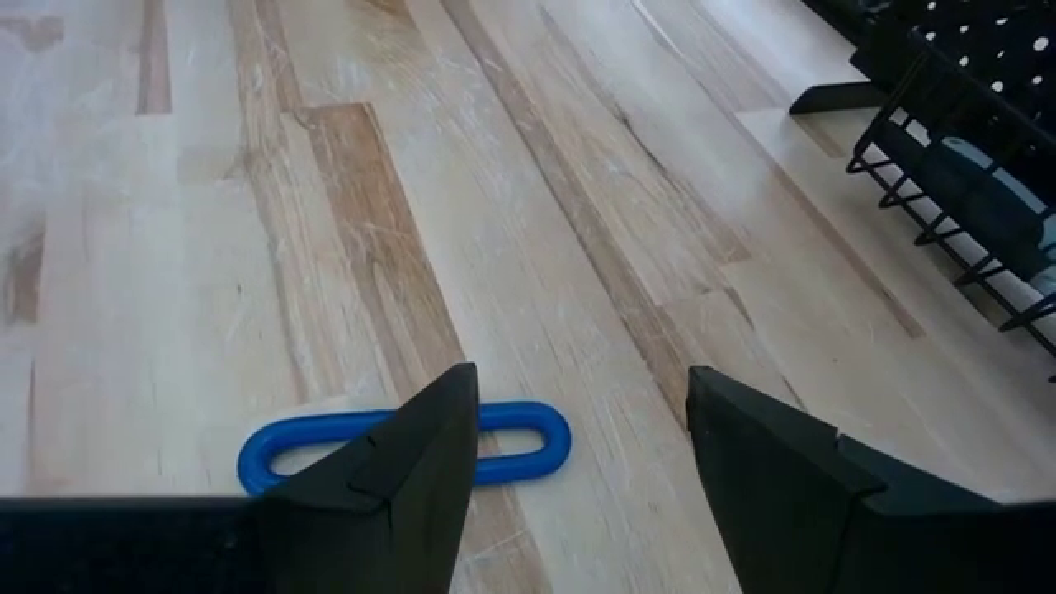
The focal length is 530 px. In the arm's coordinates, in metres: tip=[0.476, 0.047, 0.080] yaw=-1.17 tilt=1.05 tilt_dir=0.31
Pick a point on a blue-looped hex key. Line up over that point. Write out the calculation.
Blue-looped hex key: pixel (525, 469)
Where the gripper would land: (527, 513)
Gap right in the picture ~ -0.002 m
Gap up in the picture ~ 0.012 m
Picture right, in the arm's axes = (cos(yaw), sin(yaw)) = (cos(-1.17), sin(-1.17)) = (0.390, -0.921)
Picture up, in the arm's axes = (-sin(yaw), cos(yaw)) = (0.921, 0.390)
Move = gap right * picture right + gap up * picture up = -0.002 * (0.390, -0.921) + 0.012 * (0.921, 0.390) = (0.010, 0.007) m
Target = tip + move = (0.476, 0.047) + (0.010, 0.007) = (0.486, 0.054) m
Length of the move = sqrt(0.010**2 + 0.007**2) = 0.012 m
Lined up to begin with (within 0.02 m)? 0.012 < 0.02, so yes
